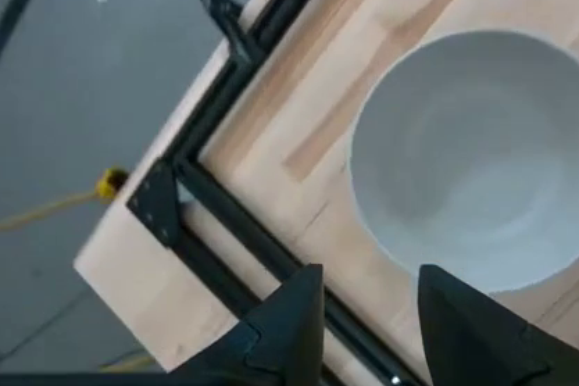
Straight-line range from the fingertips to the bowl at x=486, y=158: 27 centimeters.
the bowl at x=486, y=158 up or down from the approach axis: Down.
